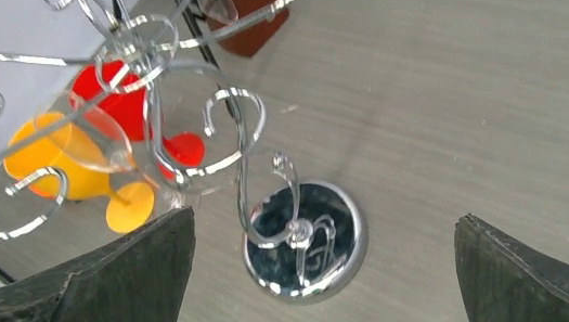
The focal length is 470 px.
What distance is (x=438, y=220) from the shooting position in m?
0.500

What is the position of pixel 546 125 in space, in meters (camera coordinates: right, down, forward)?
(0.300, -0.041, 0.508)

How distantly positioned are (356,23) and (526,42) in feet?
0.785

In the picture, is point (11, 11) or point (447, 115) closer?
point (447, 115)

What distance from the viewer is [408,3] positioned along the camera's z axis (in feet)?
2.207

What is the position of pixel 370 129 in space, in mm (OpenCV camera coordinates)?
(110, -40, 589)

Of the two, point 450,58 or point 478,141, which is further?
point 450,58

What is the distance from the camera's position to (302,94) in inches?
25.82

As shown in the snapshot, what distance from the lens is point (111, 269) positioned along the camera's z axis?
0.099 meters

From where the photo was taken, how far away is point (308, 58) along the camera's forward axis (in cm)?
68.7

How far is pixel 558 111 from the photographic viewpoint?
1.674ft

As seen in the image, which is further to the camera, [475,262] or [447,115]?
[447,115]

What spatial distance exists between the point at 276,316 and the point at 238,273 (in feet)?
0.236

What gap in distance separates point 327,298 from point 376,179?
0.150 m

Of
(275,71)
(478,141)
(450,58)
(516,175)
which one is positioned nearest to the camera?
(516,175)

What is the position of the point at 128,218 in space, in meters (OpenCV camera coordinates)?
(-0.205, 0.077, 0.644)

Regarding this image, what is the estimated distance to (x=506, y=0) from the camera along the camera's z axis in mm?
613

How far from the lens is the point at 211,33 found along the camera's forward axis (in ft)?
2.277

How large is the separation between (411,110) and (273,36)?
0.870 ft

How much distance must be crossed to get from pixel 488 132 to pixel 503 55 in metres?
0.117

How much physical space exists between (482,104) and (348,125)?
168 millimetres

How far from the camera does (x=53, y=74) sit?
2.940 ft

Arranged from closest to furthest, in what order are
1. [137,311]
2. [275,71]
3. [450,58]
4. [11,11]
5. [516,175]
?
[137,311] → [516,175] → [450,58] → [275,71] → [11,11]
